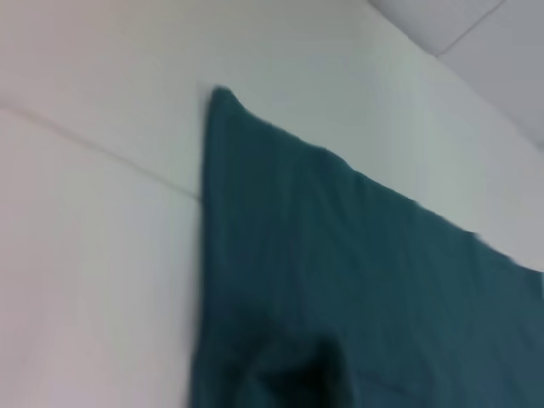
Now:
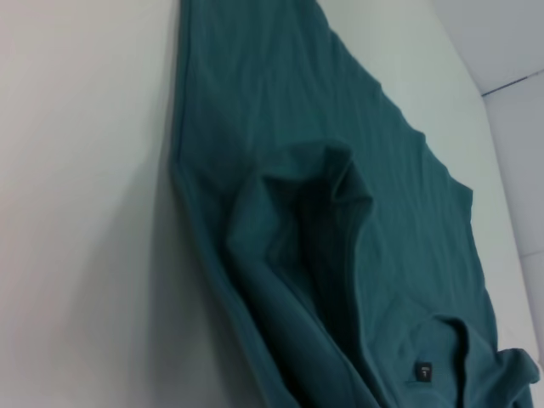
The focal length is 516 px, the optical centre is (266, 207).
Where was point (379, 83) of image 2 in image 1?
[415, 200]
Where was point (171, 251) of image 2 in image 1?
out of view
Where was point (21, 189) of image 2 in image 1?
out of view
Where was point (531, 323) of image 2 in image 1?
out of view
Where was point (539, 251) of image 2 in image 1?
out of view
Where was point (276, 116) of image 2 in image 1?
[307, 278]
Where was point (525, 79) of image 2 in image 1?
out of view
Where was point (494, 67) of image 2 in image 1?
out of view
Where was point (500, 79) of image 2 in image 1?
out of view
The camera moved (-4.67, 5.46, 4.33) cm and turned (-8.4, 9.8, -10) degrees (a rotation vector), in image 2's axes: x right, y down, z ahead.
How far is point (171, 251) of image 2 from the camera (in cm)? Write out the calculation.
Match in image 1: out of view, so can't triangulate
Depth by eye: about 22.8 cm
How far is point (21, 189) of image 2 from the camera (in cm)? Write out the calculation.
Match in image 1: out of view, so can't triangulate
Depth by eye: about 17.9 cm
